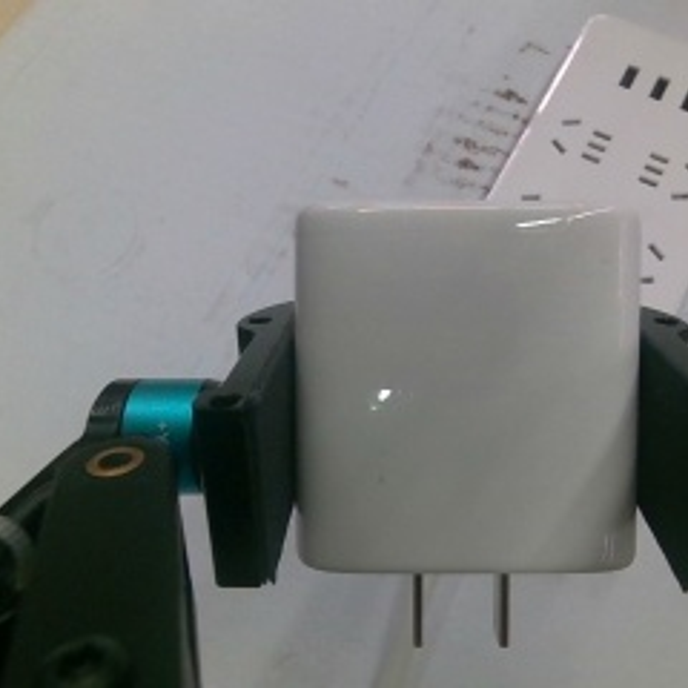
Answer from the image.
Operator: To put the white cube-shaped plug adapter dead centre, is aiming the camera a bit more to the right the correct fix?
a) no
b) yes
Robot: b
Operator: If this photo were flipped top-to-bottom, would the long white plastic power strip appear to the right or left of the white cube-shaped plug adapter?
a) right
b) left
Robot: a
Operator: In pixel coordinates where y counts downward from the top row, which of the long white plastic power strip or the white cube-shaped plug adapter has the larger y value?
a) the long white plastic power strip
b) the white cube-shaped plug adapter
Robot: b
